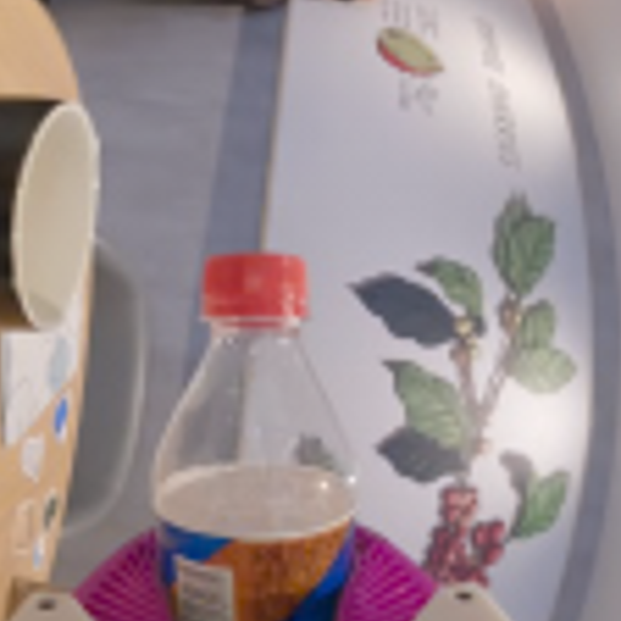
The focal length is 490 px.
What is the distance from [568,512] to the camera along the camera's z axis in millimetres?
1430

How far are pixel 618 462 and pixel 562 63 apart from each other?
1788 mm

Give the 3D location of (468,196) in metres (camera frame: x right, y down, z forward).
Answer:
(0.533, -0.380, 1.534)

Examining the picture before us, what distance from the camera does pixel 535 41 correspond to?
73.12 inches

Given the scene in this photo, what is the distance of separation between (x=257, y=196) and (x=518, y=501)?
126.6 centimetres

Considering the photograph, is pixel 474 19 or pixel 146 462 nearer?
pixel 146 462

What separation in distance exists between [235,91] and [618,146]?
163.0 centimetres

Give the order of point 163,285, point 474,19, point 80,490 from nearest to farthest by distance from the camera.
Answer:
point 80,490 < point 163,285 < point 474,19

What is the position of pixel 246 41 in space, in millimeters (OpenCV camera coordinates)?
(-198, -953, 1515)

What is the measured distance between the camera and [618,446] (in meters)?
1.537

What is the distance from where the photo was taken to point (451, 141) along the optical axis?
61.80 inches

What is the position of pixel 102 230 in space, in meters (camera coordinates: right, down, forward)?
(-0.598, -0.242, 1.310)

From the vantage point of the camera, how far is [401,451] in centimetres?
132.9

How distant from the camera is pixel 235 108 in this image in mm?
1454

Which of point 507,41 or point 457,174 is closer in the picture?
point 457,174

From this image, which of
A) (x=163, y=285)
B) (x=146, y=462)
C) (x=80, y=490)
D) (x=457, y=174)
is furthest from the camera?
(x=457, y=174)

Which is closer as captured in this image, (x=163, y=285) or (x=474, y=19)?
(x=163, y=285)

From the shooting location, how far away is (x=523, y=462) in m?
1.413

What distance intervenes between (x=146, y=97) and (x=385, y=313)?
1.019 meters

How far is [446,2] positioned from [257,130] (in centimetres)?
115.8

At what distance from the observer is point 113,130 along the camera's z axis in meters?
1.370

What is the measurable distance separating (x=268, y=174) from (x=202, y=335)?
522mm

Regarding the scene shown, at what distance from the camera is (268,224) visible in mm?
1370
